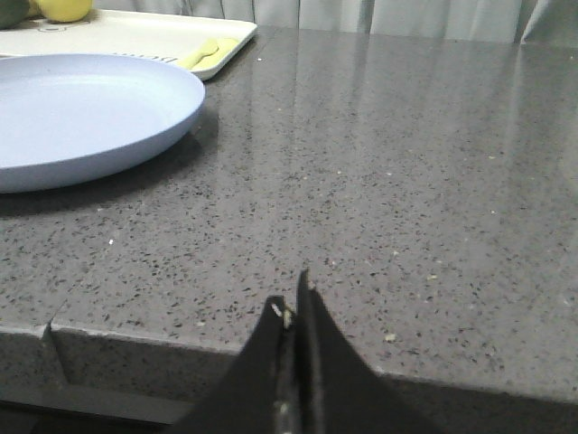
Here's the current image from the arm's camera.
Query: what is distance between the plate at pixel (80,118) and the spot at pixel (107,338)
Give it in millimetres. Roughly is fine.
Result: The straight-line distance between the plate at pixel (80,118) and the spot at pixel (107,338) is 242 millimetres.
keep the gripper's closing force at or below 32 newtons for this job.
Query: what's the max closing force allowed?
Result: the closing force can be at most 32 newtons.
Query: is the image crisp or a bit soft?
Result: a bit soft and low-res
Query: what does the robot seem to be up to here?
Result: handling kitchen items on a counter
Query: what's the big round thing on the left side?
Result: a pale blue plate
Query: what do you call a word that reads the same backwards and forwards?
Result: a palindrome
